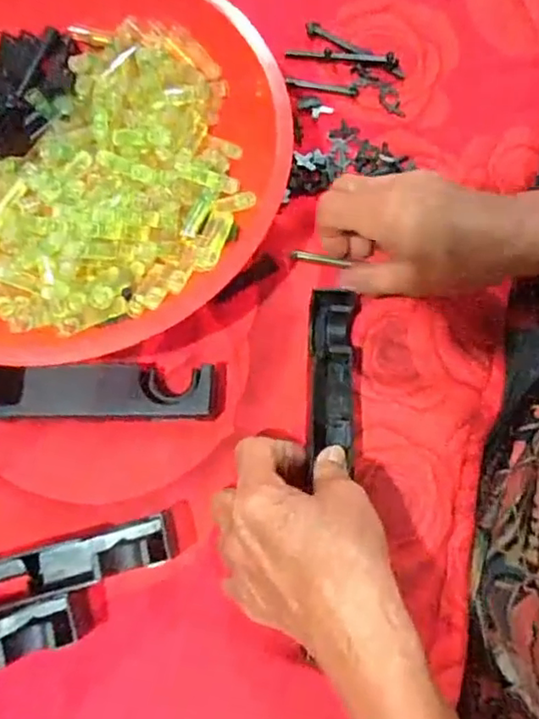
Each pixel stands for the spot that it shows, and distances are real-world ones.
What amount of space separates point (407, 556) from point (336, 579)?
0.104 m

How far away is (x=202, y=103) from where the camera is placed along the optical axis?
37.3cm

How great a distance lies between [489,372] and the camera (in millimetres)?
377

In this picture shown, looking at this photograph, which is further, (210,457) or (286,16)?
(286,16)

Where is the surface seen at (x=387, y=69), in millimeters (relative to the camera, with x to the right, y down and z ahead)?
(85, -207, 414)

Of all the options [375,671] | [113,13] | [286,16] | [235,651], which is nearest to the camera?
[375,671]

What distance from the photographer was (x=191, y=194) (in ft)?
1.249

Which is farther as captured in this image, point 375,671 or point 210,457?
point 210,457

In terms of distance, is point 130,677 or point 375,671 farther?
point 130,677

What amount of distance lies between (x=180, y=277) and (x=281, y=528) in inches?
6.21

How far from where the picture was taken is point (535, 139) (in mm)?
407

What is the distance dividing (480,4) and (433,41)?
0.061 metres

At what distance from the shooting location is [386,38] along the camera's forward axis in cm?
41.8

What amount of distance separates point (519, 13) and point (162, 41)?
277mm

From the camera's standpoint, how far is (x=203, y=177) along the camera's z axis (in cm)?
36.0

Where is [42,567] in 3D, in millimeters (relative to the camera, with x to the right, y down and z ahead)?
(-120, 109, 353)

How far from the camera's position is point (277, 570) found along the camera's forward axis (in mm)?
278

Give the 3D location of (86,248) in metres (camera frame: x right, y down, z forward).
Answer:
(-0.103, -0.066, 0.359)

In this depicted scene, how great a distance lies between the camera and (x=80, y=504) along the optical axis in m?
0.360

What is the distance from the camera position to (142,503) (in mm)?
357

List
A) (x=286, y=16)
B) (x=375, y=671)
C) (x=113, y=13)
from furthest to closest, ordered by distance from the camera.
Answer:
(x=286, y=16) → (x=113, y=13) → (x=375, y=671)

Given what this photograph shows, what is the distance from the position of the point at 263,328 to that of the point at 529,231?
0.165 metres

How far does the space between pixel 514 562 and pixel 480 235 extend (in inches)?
6.80
